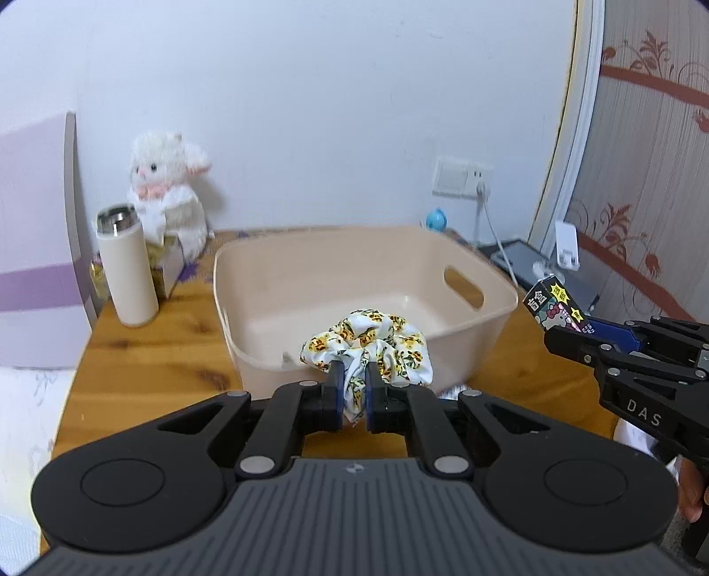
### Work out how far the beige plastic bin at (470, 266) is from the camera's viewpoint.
40.3 cm.

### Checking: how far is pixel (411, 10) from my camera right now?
49.0 cm.

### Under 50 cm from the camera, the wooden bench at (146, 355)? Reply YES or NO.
YES.

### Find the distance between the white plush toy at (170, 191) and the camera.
46.5 cm.

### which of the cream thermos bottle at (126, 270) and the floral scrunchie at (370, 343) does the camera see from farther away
The cream thermos bottle.

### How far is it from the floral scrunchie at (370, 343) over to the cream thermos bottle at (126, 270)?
34.3 cm.

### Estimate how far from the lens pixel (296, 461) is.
6.1 cm.

